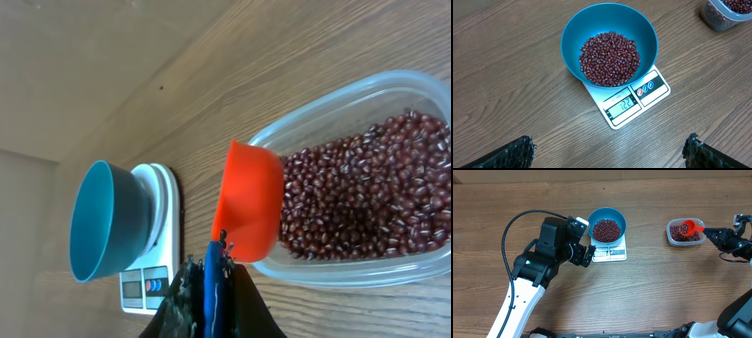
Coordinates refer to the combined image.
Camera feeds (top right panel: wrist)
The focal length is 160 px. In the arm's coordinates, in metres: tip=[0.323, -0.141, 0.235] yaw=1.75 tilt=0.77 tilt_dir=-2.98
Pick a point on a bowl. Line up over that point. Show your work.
Bowl: at (600, 20)
Spot straight below the gripper: (607, 142)
Offset right in the picture ≈ -0.017 m
Offset up in the picture ≈ 0.238 m
Picture right, in the arm's axes = (cos(yaw), sin(yaw)) = (cos(1.75), sin(1.75)) = (-0.178, 0.984)
Picture up, in the arm's axes = (-sin(yaw), cos(yaw)) = (-0.984, -0.178)
Move = offset right × picture right + offset up × picture up = -0.017 × (-0.178, 0.984) + 0.238 × (-0.984, -0.178) = (-0.231, -0.059) m
New position = tip + move = (0.323, -0.141) + (-0.231, -0.059) = (0.092, -0.200) m
Length of the move = √((-0.231)² + (-0.059)²) = 0.238 m
Lined up before the move (within 0.02 m)? 0.238 ≥ 0.02, so no
